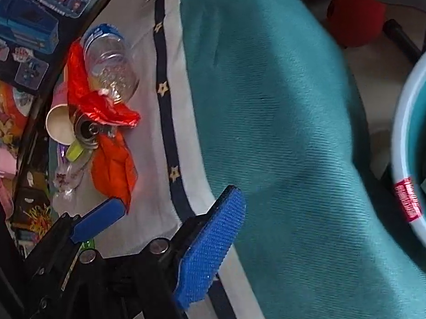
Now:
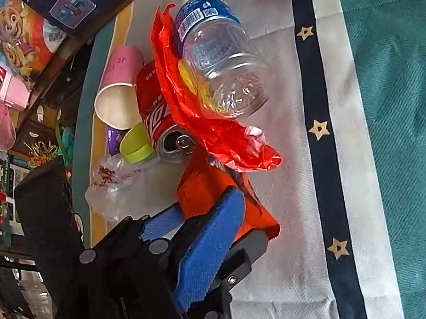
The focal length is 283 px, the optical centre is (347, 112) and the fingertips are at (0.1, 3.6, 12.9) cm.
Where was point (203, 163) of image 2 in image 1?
[99, 138]
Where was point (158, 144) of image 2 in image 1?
[78, 135]
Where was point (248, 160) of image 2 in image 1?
[109, 116]
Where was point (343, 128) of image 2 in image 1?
[174, 81]
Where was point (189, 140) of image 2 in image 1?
[96, 126]
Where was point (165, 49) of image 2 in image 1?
[75, 68]
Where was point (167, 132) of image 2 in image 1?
[80, 124]
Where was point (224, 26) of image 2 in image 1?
[104, 40]
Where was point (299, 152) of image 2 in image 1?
[153, 110]
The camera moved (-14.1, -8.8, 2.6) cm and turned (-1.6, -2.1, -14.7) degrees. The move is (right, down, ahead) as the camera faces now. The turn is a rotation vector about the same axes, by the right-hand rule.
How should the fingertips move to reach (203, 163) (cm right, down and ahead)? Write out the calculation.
In image 1: (99, 138)
Lens distortion: too large to triangulate
Depth by eye ≈ 19.5 cm
Right of the camera ≈ -11.1 cm
Down from the camera ≈ 3.9 cm
Offset = (right, down, depth) − fingertips = (-11.1, 3.9, 19.5) − (0.1, 3.6, 12.9) = (-11.2, 0.3, 6.6) cm
Between the fingers? no
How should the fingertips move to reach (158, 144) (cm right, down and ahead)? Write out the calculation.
In image 1: (78, 135)
Lens distortion: too large to triangulate
Depth by eye ≈ 19.5 cm
Right of the camera ≈ -15.7 cm
Down from the camera ≈ 2.6 cm
Offset = (right, down, depth) − fingertips = (-15.7, 2.6, 19.5) − (0.1, 3.6, 12.9) = (-15.8, -1.0, 6.6) cm
Between the fingers? no
